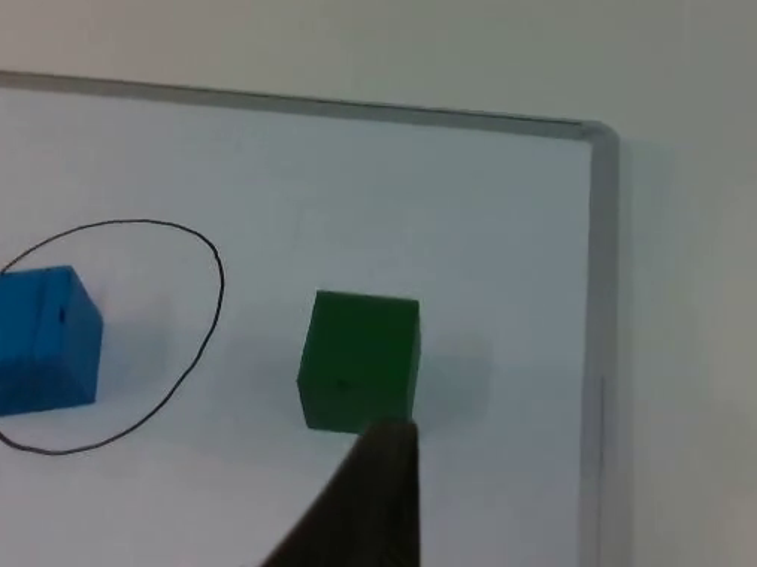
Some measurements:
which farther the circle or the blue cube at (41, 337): circle
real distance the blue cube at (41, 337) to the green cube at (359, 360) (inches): 5.7
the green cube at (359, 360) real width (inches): 2.0
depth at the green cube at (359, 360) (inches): 16.1
